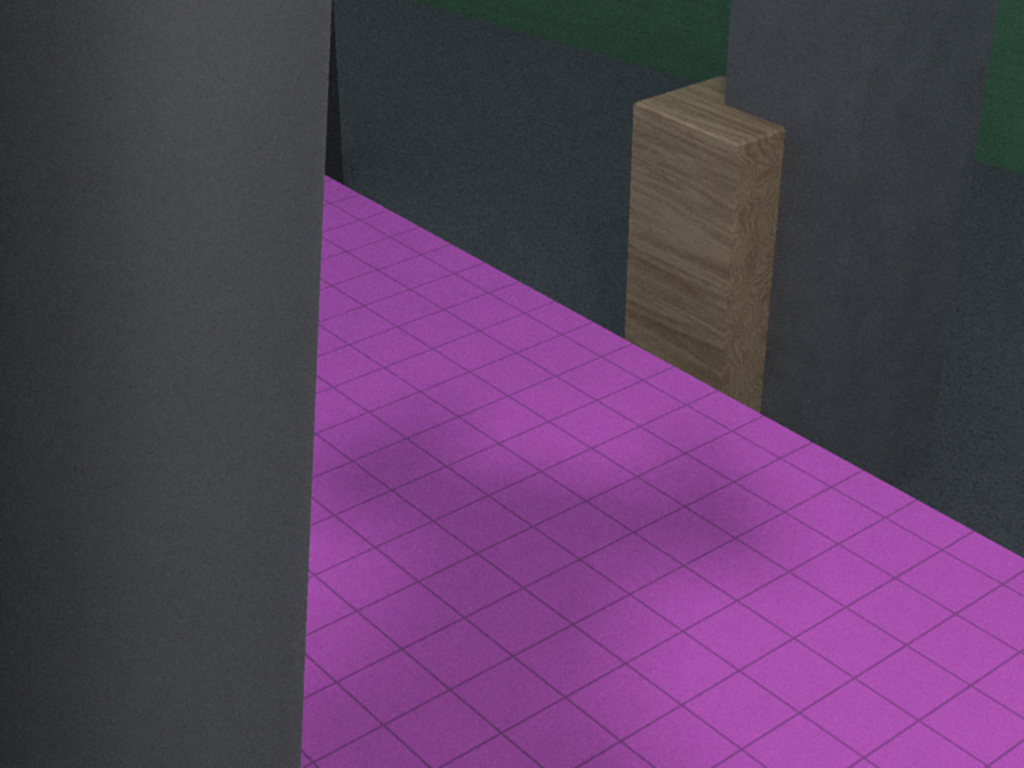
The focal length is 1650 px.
Range to the point at (17, 634), in metres?
Answer: ~0.259 m
I want the depth gap: how far behind the point at (253, 452) is the point at (408, 117), in metres?
Answer: ~3.567 m
Taking 0.4 m as the threshold, is the point at (53, 278) beyond it from the camera? Reply YES or NO.
Answer: NO
What's the 3D distance the point at (253, 452) to the point at (560, 106), in metres?
Answer: ~3.691 m
What depth does the camera see the point at (560, 106) at, in metres?
Answer: ~3.885 m
dist the point at (53, 278) to the point at (408, 117), in metres?
Answer: ~3.641 m
